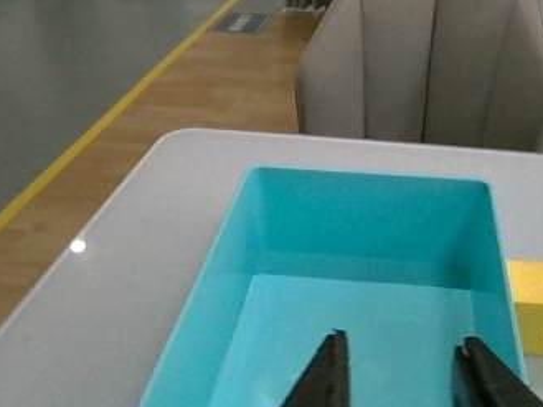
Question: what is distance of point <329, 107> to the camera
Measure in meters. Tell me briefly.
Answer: 1.013 m, roughly.

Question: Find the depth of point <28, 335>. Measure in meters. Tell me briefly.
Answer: Maybe 0.617 m.

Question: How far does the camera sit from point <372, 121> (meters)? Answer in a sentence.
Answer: That's 1.030 m.

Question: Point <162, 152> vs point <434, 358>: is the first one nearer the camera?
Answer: Nope.

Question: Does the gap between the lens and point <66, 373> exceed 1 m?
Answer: Nope.

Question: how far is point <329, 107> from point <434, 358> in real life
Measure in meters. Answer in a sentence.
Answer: I get 0.540 m.

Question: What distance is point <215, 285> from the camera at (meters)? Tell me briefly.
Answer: Roughly 0.544 m.

